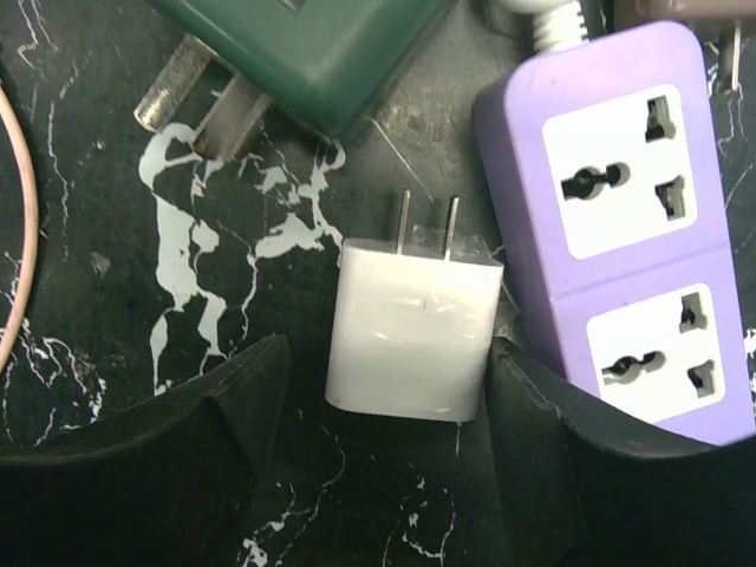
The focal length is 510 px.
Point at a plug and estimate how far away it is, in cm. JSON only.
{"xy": [416, 306], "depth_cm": 12.7}
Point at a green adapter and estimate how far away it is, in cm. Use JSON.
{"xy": [314, 53], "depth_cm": 8.5}
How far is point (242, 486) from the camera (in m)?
0.114
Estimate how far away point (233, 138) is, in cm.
11.0
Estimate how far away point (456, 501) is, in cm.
17.0
